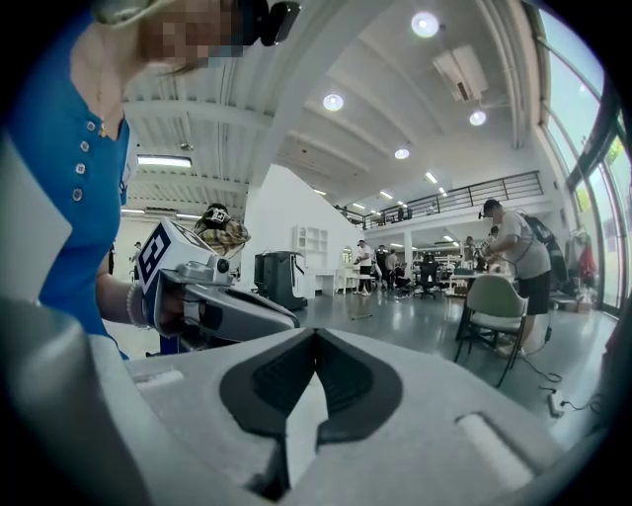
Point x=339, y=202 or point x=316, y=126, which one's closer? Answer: point x=316, y=126
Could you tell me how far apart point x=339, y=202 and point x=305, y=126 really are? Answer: 4.46 m
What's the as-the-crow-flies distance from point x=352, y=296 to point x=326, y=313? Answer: 1.65 m
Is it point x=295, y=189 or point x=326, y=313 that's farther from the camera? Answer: point x=295, y=189
